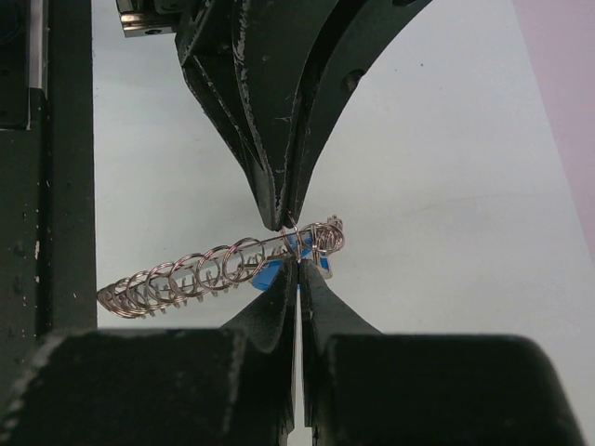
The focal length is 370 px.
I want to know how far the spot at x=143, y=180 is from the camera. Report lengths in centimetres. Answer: Roughly 34.5 cm from the viewpoint.
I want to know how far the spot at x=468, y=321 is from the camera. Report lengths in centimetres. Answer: It's 45.2 cm away.
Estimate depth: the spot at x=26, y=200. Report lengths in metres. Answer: Close to 0.302 m.
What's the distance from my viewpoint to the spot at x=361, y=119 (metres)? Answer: Around 0.463 m.
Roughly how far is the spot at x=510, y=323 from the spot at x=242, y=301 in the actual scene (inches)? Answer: My estimate is 14.3 in.
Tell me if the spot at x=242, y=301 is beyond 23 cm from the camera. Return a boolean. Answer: True
